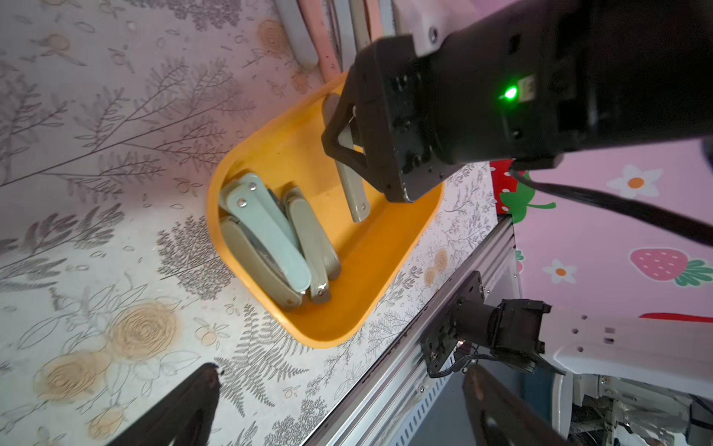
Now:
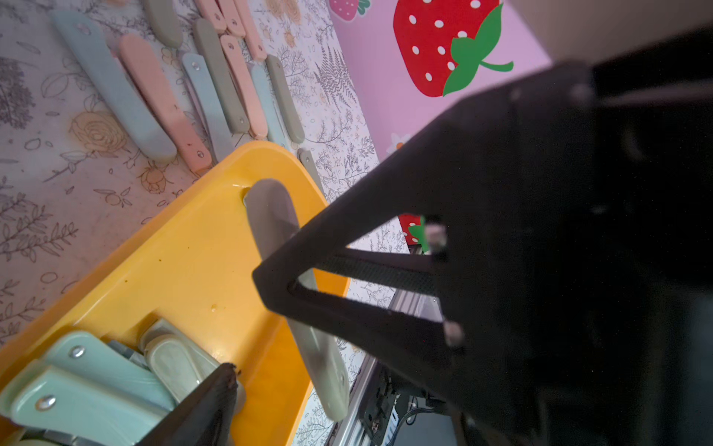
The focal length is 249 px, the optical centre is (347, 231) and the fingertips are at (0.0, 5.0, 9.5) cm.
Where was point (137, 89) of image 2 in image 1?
[298, 5]
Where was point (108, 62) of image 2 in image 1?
out of view
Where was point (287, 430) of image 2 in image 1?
[367, 304]
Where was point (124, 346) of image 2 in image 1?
[275, 197]
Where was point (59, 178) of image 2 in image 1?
[250, 67]
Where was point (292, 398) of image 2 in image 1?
[373, 285]
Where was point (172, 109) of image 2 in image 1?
[320, 24]
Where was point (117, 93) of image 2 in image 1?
[287, 7]
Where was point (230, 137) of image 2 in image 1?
[355, 56]
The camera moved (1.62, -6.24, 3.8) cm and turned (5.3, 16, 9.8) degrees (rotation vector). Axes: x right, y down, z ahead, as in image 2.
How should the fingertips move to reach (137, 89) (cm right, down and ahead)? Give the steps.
Match in image 1: (298, 5)
Lens distortion: small
Corrected for the turn = (298, 5) rotated by (-5.3, -16, -9.8) degrees = (188, 38)
Disparity in x = 188 - 137 = 51 px
Pixels from centre = 188 - 347 = -159 px
Depth = (focal length * move right - pixels from centre * move ahead) / disparity = (249 * 1.62 - (-159) * 3.8) / 51 = (403.38 - (-604.2)) / 51 = 1007.58 / 51 = 19.8 cm
Right of the camera ~ -16.7 cm
Down from the camera ~ -10.6 cm
Offset = (right, down, depth) - fingertips = (-16.7, -10.6, 19.8) - (0.0, 5.0, 9.5) = (-16.7, -15.6, 10.3) cm
Between the fingers? no
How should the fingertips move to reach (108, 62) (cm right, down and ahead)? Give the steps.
Match in image 1: out of view, so can't triangulate
Estimated depth ~ 17.6 cm
Right of the camera ~ -16.9 cm
Down from the camera ~ -11.2 cm
Offset = (right, down, depth) - fingertips = (-16.9, -11.2, 17.6) - (0.0, 5.0, 9.5) = (-16.9, -16.2, 8.1) cm
Between the fingers? no
